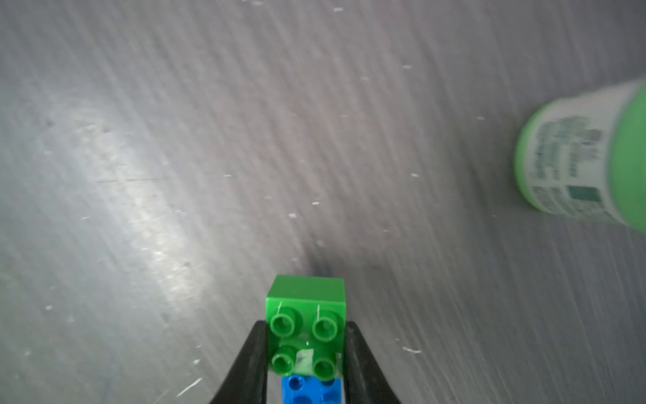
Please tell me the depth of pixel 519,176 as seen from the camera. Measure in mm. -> 124 millimeters
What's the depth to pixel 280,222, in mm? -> 124 millimeters
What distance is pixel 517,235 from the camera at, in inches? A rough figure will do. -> 5 inches
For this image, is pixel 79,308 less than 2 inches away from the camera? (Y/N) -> N
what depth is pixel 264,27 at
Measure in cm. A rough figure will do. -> 11 centimeters
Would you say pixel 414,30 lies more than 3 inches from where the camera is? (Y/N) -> Y
